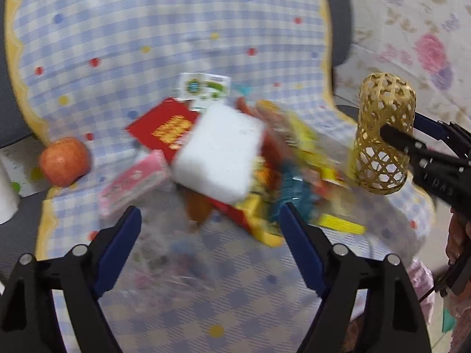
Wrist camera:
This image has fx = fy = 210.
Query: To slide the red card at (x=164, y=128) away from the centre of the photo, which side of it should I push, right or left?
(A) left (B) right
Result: (B)
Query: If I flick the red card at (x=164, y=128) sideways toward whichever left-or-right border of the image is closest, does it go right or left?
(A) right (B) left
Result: (B)
